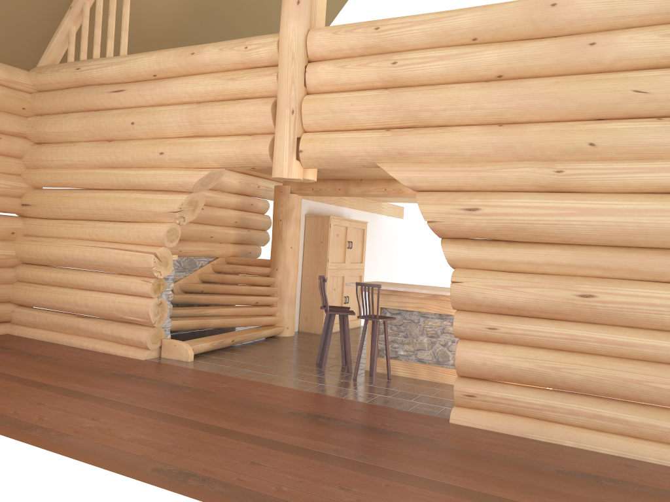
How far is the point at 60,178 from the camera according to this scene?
929cm

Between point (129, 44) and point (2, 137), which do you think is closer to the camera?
point (2, 137)

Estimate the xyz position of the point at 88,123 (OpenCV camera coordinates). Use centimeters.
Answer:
(-380, -197, 893)

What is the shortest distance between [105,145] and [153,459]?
5.69 metres

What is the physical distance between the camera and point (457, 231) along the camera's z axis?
623cm

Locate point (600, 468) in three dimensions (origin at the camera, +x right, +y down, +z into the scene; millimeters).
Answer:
(2296, 1884, 5010)

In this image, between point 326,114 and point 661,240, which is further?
point 326,114

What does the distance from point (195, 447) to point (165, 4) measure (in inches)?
336

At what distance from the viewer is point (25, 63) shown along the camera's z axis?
31.4 ft

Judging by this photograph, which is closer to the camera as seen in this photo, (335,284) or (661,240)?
(661,240)

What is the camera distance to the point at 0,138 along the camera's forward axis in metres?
9.25

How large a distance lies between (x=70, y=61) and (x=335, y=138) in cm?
531

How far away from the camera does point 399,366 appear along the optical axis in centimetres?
827

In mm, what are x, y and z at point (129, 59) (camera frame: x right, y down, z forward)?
(-3050, -2855, 8628)

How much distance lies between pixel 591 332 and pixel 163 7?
29.9 feet

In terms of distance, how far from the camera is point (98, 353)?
8.54 meters

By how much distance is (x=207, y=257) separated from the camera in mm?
11324

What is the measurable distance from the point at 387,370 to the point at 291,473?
12.0 feet

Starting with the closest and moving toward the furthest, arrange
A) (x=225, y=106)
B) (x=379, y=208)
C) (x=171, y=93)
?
(x=225, y=106)
(x=171, y=93)
(x=379, y=208)

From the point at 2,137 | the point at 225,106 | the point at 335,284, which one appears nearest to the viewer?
the point at 225,106

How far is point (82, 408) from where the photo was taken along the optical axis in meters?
5.81

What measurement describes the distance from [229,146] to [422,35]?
2837 millimetres

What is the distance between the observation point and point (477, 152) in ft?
20.2
